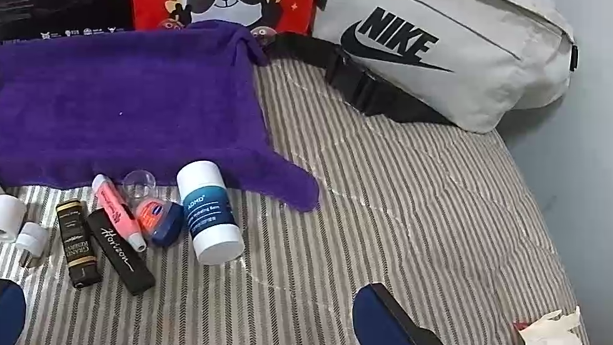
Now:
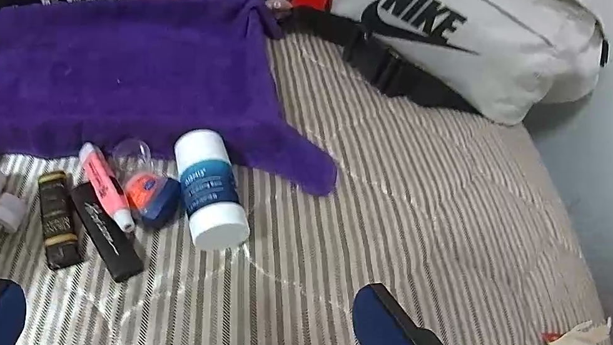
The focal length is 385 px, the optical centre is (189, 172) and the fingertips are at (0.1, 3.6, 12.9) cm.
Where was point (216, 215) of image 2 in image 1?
[216, 235]
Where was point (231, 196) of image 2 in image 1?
[227, 217]
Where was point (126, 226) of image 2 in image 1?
[139, 247]
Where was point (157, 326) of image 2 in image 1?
[170, 331]
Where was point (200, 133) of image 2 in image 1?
[198, 164]
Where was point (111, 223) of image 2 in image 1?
[125, 244]
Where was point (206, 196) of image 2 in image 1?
[206, 218]
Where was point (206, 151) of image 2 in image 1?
[204, 179]
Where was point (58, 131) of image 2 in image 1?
[68, 163]
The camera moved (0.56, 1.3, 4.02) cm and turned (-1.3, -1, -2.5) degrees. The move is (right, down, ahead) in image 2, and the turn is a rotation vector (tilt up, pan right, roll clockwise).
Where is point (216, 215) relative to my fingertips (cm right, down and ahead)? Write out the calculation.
Match in image 1: (216, 235)
Lens distortion: small
Corrected for the turn = (216, 235) rotated by (1.3, 1, 2.5) degrees = (220, 227)
Disparity in y = 227 - 215 = 12 px
Pixels from centre = 227 - 172 = 55 px
Depth = (focal length * move down - pixels from centre * move ahead) / disparity = (385 * 1.3 - 55 * 4.02) / 12 = (500.5 - 221.1) / 12 = 279.4 / 12 = 23.3 cm
Right of the camera = (x - centre x) * depth / focal length = (216 - 189) * 23.3 / 385 = 1.6 cm
Down from the camera = (y - centre y) * depth / focal length = (215 - 172) * 23.3 / 385 = 2.6 cm
From the fingertips = (right, down, depth) - fingertips = (1.6, 2.6, 23.3) - (0.1, 3.6, 12.9) = (1.5, -1.0, 10.4) cm
Would closing now pinch that exact spot? no
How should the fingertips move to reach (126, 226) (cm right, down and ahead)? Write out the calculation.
Match in image 1: (139, 247)
Lens distortion: small
Corrected for the turn = (139, 247) rotated by (1.3, 1, 2.5) degrees = (143, 236)
Disparity in x = 143 - 126 = 17 px
Pixels from centre = 143 - 189 = -46 px
Depth = (focal length * move right - pixels from centre * move ahead) / disparity = (385 * 0.56 - (-46) * 4.02) / 17 = (215.6 - (-184.92)) / 17 = 400.52 / 17 = 23.6 cm
Right of the camera = (x - centre x) * depth / focal length = (126 - 189) * 23.6 / 385 = -3.9 cm
Down from the camera = (y - centre y) * depth / focal length = (226 - 172) * 23.6 / 385 = 3.3 cm
From the fingertips = (right, down, depth) - fingertips = (-3.9, 3.3, 23.6) - (0.1, 3.6, 12.9) = (-4.0, -0.3, 10.7) cm
Would closing now pinch that exact spot? no
